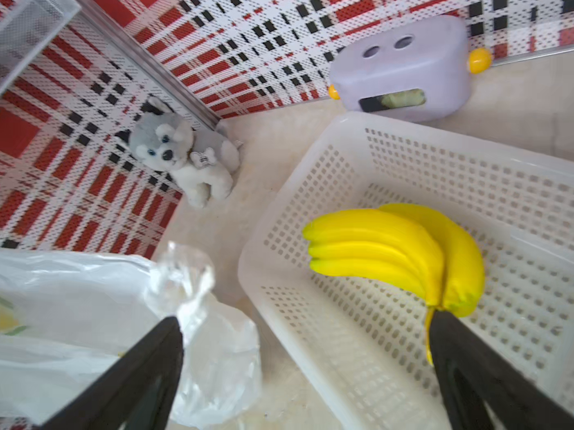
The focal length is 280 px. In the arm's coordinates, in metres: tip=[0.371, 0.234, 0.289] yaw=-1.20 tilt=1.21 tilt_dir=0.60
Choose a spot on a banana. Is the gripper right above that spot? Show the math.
Banana: at (388, 253)
Going straight down, the gripper lands at: (445, 395)
Offset right in the picture ≈ -0.014 m
Offset up in the picture ≈ 0.117 m
Picture right, in the arm's axes = (cos(yaw), sin(yaw)) = (cos(-1.20), sin(-1.20)) = (0.362, -0.932)
Picture up, in the arm's axes = (-sin(yaw), cos(yaw)) = (0.932, 0.362)
Move = offset right · picture right + offset up · picture up = -0.014 · (0.362, -0.932) + 0.117 · (0.932, 0.362) = (0.104, 0.055) m
Goal = tip + move = (0.371, 0.234) + (0.104, 0.055) = (0.475, 0.289) m
Length of the move = √(0.104² + 0.055²) = 0.118 m
Lined up (within 0.02 m)? 0.118 ≥ 0.02, so no
